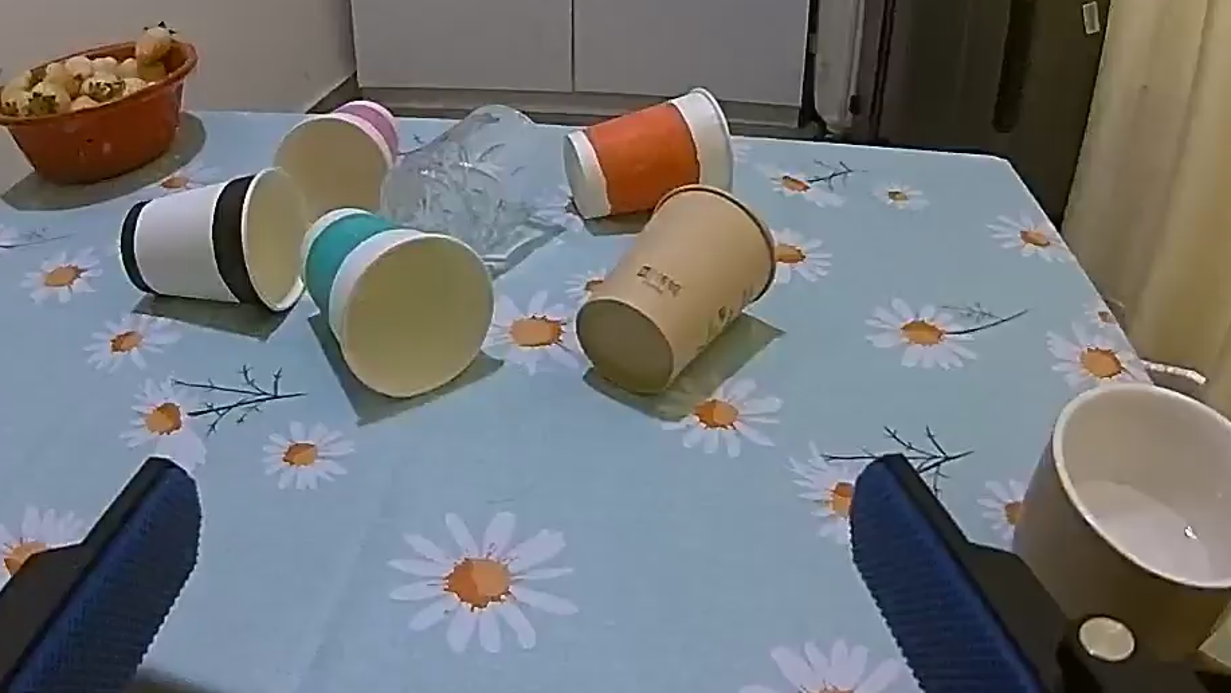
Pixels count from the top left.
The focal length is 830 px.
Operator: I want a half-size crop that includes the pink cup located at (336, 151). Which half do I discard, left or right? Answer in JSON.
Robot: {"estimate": "right"}
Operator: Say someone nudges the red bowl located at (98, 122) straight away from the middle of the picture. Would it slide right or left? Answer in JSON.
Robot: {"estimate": "left"}
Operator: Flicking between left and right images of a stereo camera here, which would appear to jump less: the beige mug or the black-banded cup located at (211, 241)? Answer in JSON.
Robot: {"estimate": "the black-banded cup"}
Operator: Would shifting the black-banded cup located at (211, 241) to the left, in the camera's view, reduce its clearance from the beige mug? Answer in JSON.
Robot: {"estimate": "no"}
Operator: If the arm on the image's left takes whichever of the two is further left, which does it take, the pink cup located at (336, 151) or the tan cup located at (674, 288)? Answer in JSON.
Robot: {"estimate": "the pink cup"}
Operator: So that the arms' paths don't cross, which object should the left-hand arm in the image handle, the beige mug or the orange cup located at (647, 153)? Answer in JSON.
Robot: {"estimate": "the orange cup"}
